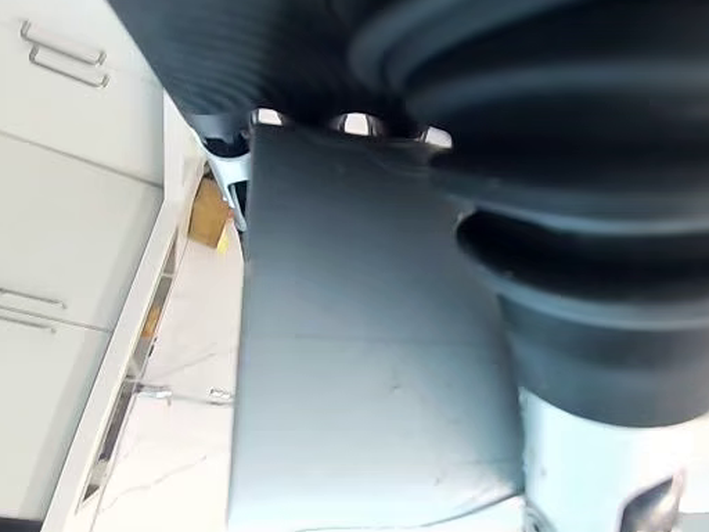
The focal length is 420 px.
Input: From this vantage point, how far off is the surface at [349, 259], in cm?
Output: About 8.1cm from the camera.
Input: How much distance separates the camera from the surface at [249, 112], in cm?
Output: Around 9.5cm.
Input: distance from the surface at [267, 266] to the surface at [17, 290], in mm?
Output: Somewhere around 1035mm.
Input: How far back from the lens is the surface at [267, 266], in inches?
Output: Its depth is about 3.1in.
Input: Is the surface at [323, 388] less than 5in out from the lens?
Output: yes
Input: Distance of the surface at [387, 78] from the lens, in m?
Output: Approximately 0.072m.
